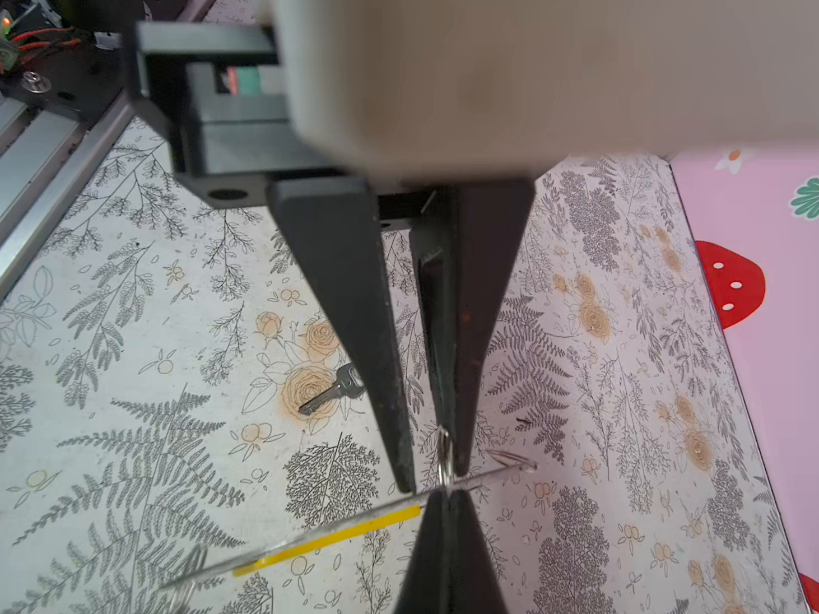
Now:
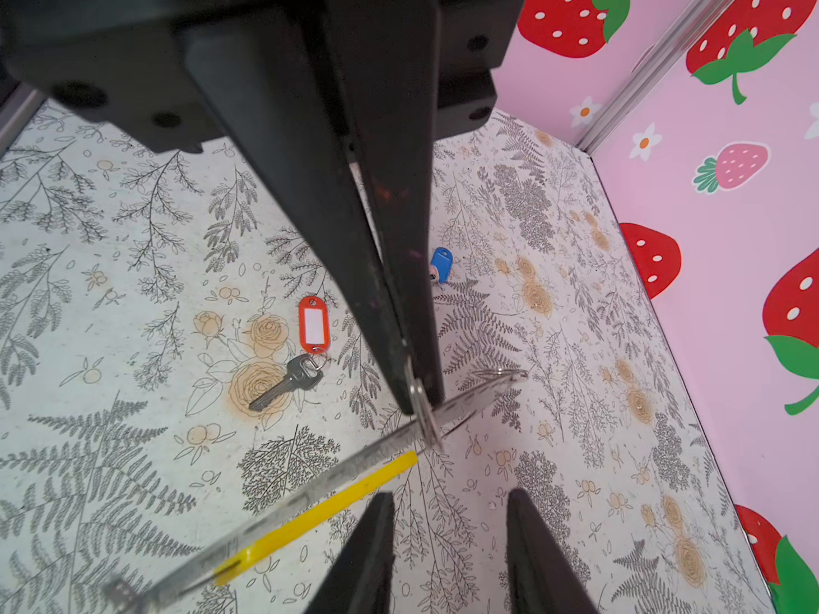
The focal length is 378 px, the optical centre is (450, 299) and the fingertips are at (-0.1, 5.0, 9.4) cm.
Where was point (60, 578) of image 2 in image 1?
[127, 552]
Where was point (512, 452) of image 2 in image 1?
[552, 486]
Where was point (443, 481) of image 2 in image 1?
[478, 507]
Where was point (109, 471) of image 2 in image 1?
[173, 459]
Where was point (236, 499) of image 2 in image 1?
[279, 500]
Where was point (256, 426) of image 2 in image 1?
[304, 429]
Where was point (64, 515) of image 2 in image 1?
[133, 495]
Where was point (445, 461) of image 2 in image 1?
[481, 486]
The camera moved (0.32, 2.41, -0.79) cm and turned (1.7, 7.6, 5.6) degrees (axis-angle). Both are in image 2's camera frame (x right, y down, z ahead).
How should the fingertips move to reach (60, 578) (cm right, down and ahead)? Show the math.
Same point in image 1: (127, 552)
Lens distortion: small
With the camera's turn undone = (127, 552) rotated by (-1.7, -7.6, -5.6) degrees = (52, 643)
Parallax in y = 643 - 578 = 65 px
Pixels from centre = 643 - 299 = 344 px
Depth = (focal length * move down - pixels from centre * move ahead) / parallax = (378 * 2.41 - 344 * (-0.79)) / 65 = (910.98 - (-271.76)) / 65 = 1182.74 / 65 = 18.2 cm
Right of the camera ~ -18.8 cm
Down from the camera ~ 12.6 cm
From the fingertips = (right, down, depth) - fingertips = (-18.8, 12.6, 18.2) - (-0.1, 5.0, 9.4) = (-18.7, 7.6, 8.8) cm
Between the fingers? no
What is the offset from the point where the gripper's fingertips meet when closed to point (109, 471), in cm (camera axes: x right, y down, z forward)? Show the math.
Same point in image 1: (173, 459)
Lens distortion: small
With the camera's turn undone = (173, 459) rotated by (-1.7, -7.6, -5.6) degrees = (103, 525)
Parallax in y = 525 - 471 = 54 px
Pixels from centre = 525 - 299 = 226 px
Depth = (focal length * move down - pixels from centre * move ahead) / parallax = (378 * 2.41 - 226 * (-0.79)) / 54 = (910.98 - (-178.54)) / 54 = 1089.52 / 54 = 20.2 cm
Right of the camera ~ -18.3 cm
Down from the camera ~ 8.7 cm
From the fingertips = (right, down, depth) - fingertips = (-18.3, 8.7, 20.2) - (-0.1, 5.0, 9.4) = (-18.2, 3.7, 10.8) cm
Between the fingers? no
